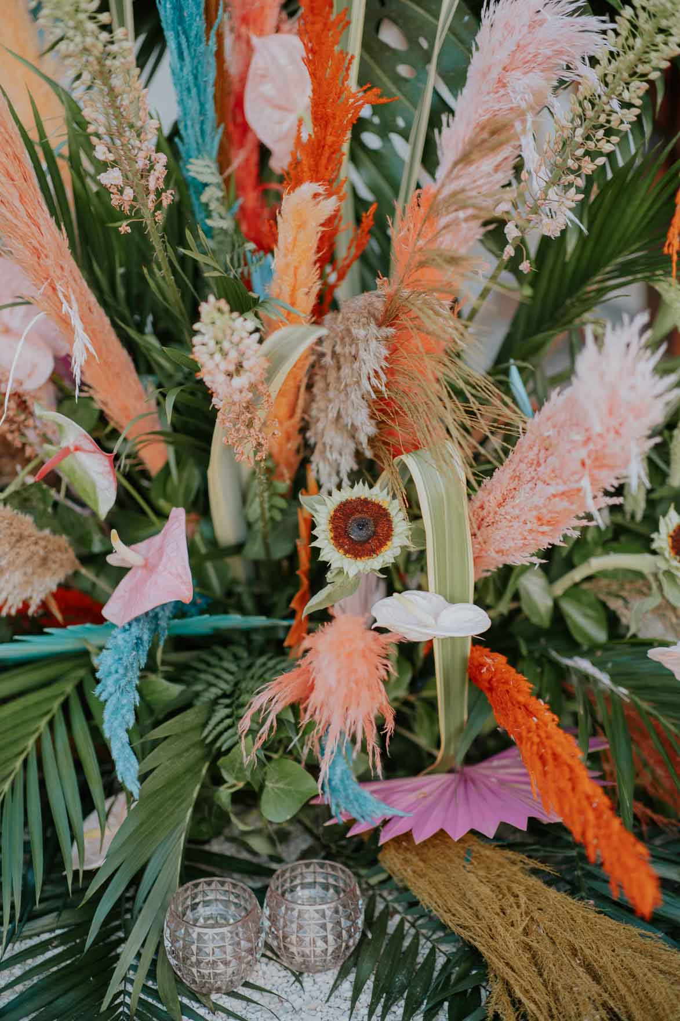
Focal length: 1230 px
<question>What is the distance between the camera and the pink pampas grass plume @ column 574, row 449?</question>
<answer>~88.7 cm</answer>
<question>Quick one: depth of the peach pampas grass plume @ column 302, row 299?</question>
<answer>~101.4 cm</answer>
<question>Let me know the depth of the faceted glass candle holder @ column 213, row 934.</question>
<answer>~98.3 cm</answer>
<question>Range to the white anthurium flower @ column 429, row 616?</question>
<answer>~96.8 cm</answer>
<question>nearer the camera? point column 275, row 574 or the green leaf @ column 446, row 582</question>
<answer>the green leaf @ column 446, row 582</answer>
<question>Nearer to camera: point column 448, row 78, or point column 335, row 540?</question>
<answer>point column 335, row 540</answer>
